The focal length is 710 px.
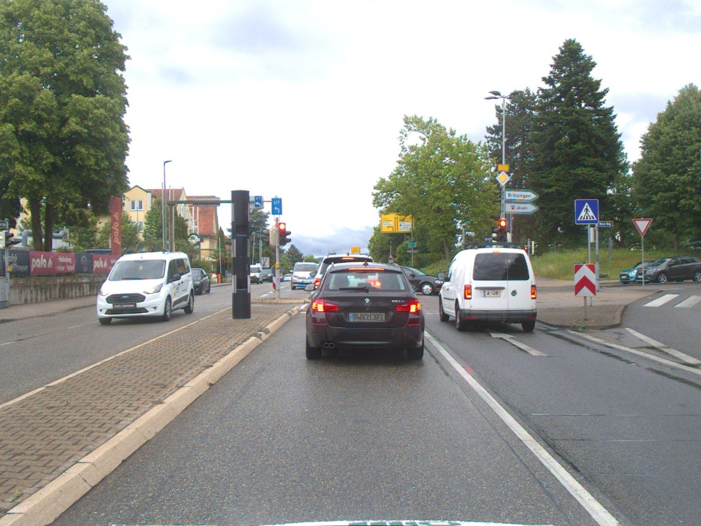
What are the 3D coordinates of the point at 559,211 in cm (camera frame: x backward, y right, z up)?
(-6376, 1900, 448)

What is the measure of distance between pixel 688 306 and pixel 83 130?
32.9 m

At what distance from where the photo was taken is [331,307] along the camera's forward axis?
33.8 ft

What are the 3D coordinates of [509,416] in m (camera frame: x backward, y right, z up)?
(-7.11, 1.61, -1.48)

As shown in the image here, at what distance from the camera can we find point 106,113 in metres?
42.0

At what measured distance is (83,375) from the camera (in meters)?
9.03

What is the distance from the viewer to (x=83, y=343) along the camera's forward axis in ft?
46.6

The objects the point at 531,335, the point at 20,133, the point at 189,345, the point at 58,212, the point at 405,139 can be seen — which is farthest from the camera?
the point at 405,139

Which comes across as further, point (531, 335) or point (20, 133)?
point (20, 133)

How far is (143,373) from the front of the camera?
9.03m

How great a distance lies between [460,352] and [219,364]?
4334 millimetres

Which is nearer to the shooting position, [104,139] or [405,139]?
[104,139]

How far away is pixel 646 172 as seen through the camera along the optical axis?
193 ft

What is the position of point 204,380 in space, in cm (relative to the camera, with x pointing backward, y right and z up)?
(-851, -175, -134)

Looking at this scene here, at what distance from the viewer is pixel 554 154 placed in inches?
2564

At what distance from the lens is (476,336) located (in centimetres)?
1489

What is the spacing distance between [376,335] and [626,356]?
4.34 meters

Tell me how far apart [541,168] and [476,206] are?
36.6 ft

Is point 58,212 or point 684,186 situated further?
point 684,186

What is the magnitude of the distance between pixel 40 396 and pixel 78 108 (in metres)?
36.5

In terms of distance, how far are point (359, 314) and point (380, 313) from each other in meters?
0.32

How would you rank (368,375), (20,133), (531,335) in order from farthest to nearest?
(20,133), (531,335), (368,375)

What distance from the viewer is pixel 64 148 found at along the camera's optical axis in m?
43.4
